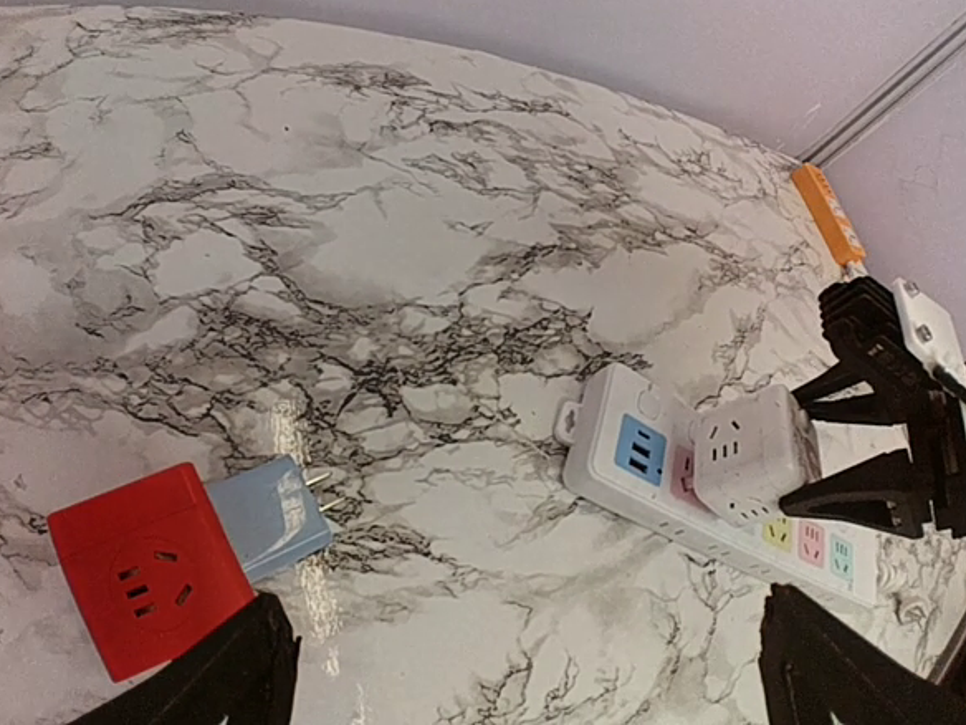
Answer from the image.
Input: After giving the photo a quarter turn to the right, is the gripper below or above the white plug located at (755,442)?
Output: Above
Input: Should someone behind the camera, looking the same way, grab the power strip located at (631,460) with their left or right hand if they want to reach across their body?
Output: Left
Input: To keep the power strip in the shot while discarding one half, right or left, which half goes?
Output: Left
